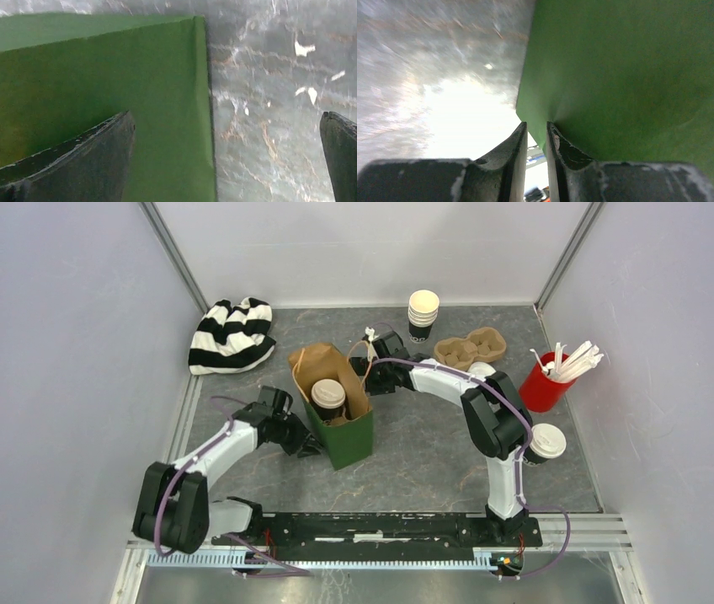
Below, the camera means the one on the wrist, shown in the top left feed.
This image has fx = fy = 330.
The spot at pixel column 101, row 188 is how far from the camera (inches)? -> 4.7 in or so.
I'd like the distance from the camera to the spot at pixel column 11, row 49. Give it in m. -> 0.108 m.
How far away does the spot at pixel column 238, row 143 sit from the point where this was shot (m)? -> Maybe 0.209 m.
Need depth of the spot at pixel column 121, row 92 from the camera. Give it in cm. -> It's roughly 14.6 cm from the lens.
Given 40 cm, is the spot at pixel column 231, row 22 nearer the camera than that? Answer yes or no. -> Yes
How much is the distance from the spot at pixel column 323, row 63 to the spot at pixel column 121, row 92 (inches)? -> About 3.9 in, straight-line.
